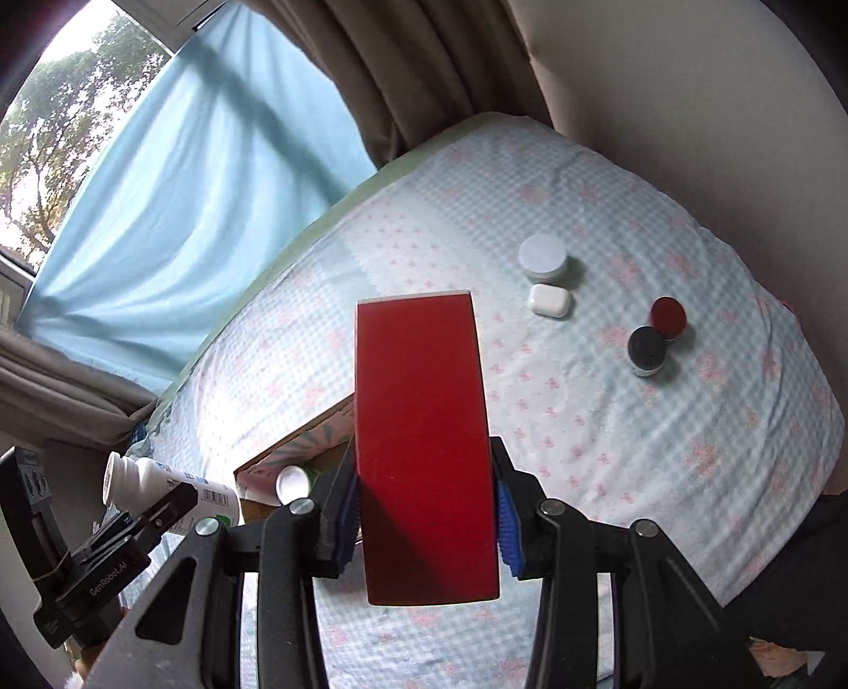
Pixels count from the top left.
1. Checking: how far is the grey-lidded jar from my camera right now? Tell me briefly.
Roughly 41.4 centimetres from the viewpoint.
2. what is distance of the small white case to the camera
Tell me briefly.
Estimated at 41.6 centimetres.
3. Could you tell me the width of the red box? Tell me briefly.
Around 4.0 centimetres across.
